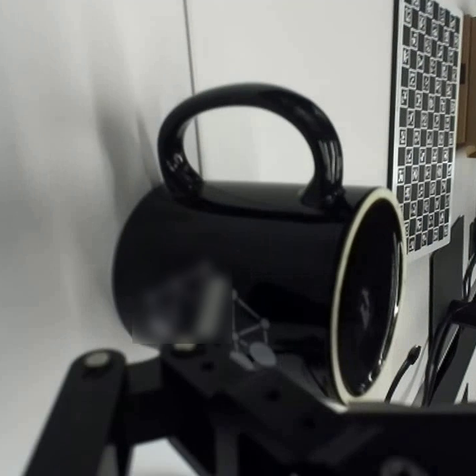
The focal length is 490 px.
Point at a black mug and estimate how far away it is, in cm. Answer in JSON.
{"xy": [302, 243], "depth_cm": 16.3}
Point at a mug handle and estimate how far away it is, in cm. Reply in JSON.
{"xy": [267, 96], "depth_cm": 16.5}
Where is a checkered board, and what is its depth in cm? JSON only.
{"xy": [426, 63], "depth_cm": 56.5}
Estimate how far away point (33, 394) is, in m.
0.178
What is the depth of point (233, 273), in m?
0.170
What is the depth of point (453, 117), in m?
0.665
